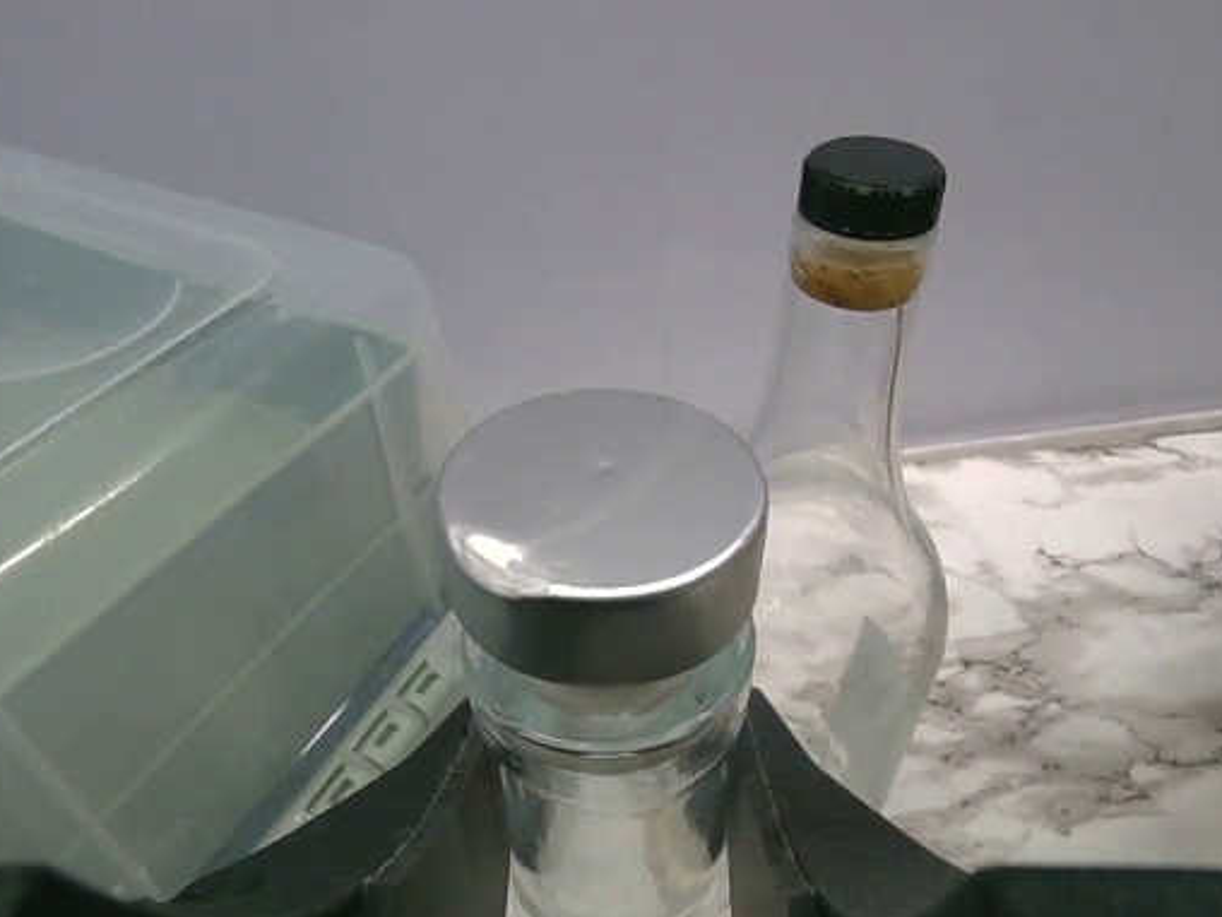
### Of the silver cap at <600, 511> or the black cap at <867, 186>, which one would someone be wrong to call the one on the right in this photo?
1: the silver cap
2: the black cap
1

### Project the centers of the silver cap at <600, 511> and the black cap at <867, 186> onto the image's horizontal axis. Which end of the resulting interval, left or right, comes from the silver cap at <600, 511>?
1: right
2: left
2

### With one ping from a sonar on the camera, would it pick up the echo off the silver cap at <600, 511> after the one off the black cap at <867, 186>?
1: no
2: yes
1

